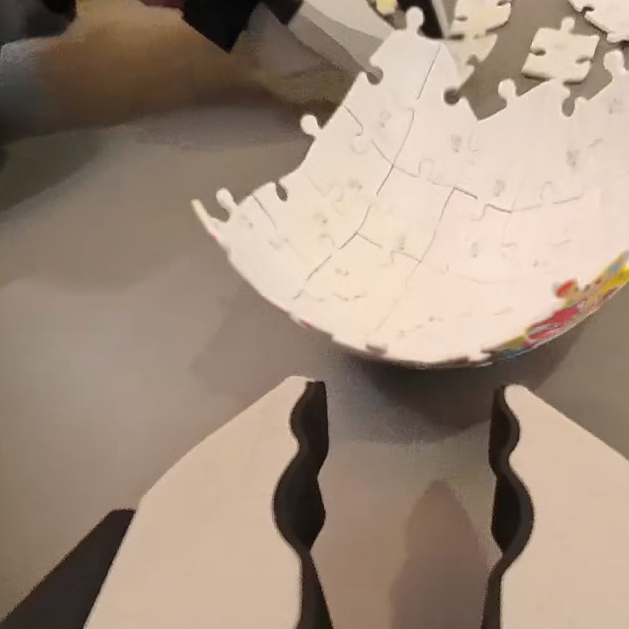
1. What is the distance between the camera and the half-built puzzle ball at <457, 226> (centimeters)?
About 21.6cm from the camera.
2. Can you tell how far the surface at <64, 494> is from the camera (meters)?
About 0.216m.
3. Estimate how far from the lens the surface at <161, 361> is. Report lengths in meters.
Depth: 0.241m.
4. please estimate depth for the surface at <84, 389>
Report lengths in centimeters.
24.3cm.
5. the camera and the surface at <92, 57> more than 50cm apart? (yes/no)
No
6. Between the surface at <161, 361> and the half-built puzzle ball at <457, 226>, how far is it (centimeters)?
Around 11.5cm, point to point.
